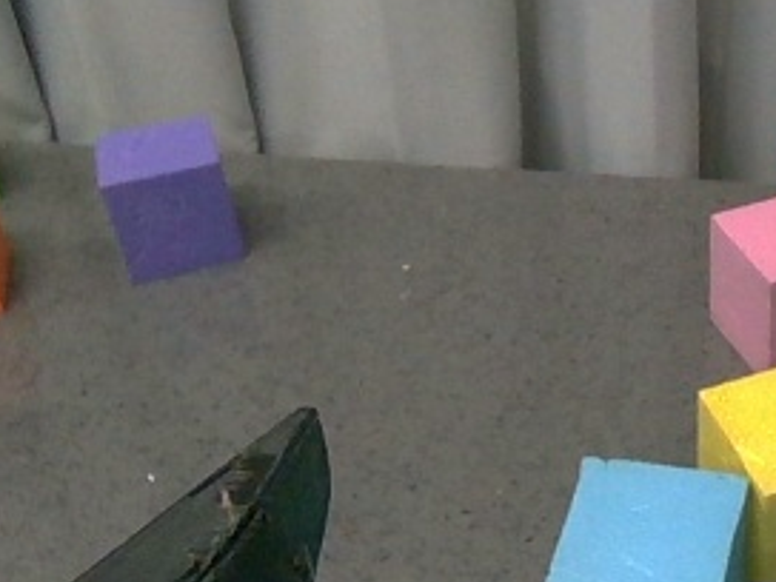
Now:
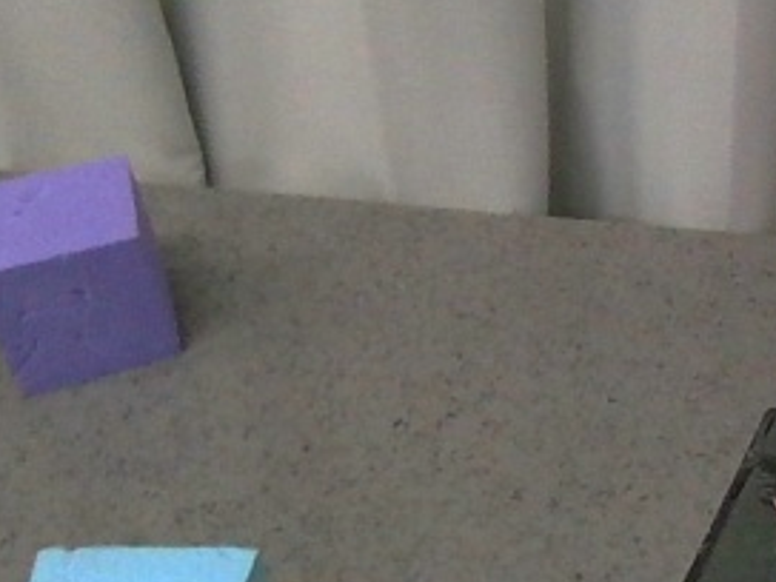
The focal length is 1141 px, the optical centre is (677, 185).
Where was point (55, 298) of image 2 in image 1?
[159, 206]
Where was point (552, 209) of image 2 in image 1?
[523, 165]
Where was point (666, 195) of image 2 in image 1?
[609, 150]
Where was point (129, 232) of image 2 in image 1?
[213, 159]
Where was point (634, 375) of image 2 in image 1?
[578, 265]
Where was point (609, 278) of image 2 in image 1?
[564, 206]
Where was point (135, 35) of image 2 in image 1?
[210, 31]
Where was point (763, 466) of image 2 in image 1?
on the gripper
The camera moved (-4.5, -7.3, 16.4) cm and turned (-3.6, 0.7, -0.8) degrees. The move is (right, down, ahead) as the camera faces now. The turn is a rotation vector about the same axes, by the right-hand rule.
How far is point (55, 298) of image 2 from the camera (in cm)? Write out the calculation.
In image 1: (159, 206)
Lens distortion: small
Corrected for the turn = (159, 206) rotated by (3.6, -0.7, 0.8) degrees = (142, 127)
Parallax in y = 127 - 298 = -171 px
Pixels from centre = 127 - 185 = -58 px
Depth = (focal length * move down - pixels from centre * move ahead) / parallax = (1141 * (-7.3) - (-58) * 16.4) / (-171) = (-8329.3 - (-951.2)) / (-171) = -7378.1 / (-171) = 43.1 cm
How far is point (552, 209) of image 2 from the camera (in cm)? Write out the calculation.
In image 1: (523, 165)
Lens distortion: small
Corrected for the turn = (523, 165) rotated by (3.6, -0.7, 0.8) degrees = (509, 91)
Parallax in y = 91 - 209 = -118 px
Pixels from centre = 91 - 185 = -94 px
Depth = (focal length * move down - pixels from centre * move ahead) / parallax = (1141 * (-7.3) - (-94) * 16.4) / (-118) = (-8329.3 - (-1541.6)) / (-118) = -6787.7 / (-118) = 57.5 cm
